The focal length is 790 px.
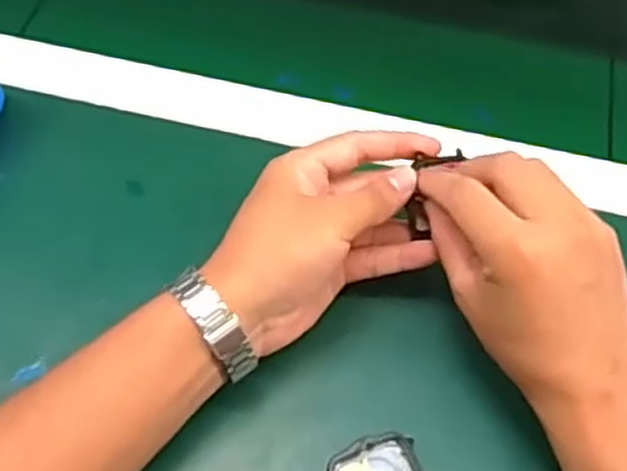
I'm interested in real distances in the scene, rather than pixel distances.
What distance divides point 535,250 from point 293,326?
125 mm

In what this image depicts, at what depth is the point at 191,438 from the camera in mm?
398

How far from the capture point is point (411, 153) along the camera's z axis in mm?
407

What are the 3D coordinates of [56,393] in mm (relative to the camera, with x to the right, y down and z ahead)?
(-108, 66, 341)

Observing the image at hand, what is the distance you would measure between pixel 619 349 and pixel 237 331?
0.174m

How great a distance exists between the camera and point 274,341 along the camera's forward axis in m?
0.384

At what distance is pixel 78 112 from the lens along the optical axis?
0.485 meters

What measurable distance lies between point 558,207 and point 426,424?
136 millimetres

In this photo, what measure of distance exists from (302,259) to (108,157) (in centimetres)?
17.5

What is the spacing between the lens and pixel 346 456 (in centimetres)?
39.1

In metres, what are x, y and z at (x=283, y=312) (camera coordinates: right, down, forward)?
(-0.014, 0.036, 0.375)

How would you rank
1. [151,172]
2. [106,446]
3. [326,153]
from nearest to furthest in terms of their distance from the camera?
[106,446], [326,153], [151,172]

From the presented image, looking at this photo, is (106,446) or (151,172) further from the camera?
(151,172)

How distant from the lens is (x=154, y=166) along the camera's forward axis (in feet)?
1.574

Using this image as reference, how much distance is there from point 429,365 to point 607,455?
0.357 ft

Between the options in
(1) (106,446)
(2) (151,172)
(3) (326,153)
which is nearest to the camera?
(1) (106,446)

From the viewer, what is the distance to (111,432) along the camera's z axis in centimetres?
34.2

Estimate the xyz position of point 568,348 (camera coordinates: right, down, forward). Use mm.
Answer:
(112, 49, 343)

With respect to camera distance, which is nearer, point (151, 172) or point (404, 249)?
point (404, 249)

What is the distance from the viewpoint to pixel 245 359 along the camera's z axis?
1.227ft

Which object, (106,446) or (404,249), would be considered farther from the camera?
(404,249)

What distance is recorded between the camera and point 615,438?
0.338 metres

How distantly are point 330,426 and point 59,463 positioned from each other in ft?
0.442
